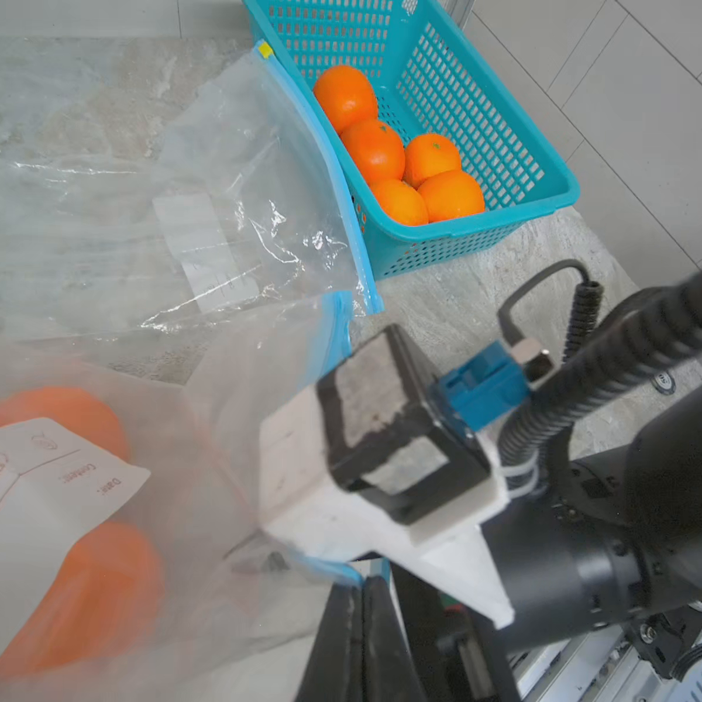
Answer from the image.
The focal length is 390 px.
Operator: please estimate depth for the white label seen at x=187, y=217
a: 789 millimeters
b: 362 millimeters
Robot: b: 362 millimeters
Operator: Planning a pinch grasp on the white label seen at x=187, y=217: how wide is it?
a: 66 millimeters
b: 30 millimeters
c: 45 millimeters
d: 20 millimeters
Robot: c: 45 millimeters
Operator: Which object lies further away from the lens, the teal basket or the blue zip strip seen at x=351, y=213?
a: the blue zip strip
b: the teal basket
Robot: b: the teal basket
